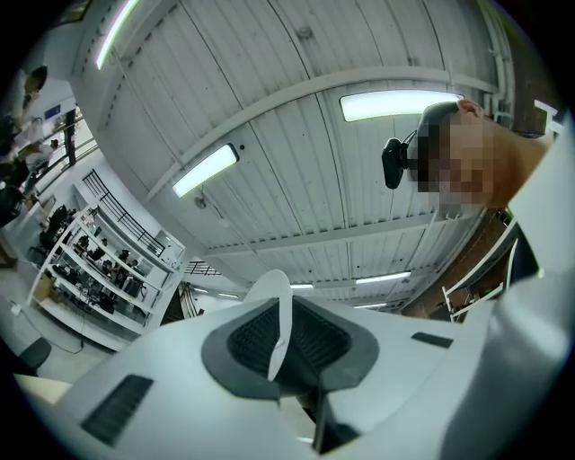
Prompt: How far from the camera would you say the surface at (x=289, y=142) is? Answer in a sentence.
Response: The depth of the surface at (x=289, y=142) is 1.37 m.

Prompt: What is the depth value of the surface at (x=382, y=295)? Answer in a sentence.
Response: From the look of it, the surface at (x=382, y=295) is 4.57 m from the camera.

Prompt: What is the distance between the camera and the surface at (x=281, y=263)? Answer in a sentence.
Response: Relative to the camera, the surface at (x=281, y=263) sits at a depth of 3.39 m.

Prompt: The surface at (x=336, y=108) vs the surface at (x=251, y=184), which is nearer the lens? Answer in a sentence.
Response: From the camera's viewpoint, the closer of the surface at (x=336, y=108) and the surface at (x=251, y=184) is the surface at (x=336, y=108).

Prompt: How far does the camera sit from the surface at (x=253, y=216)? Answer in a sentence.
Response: From the viewpoint of this photo, the surface at (x=253, y=216) is 2.31 m away.

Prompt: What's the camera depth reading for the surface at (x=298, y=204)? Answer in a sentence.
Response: Looking through the camera, the surface at (x=298, y=204) is about 2.01 m away.

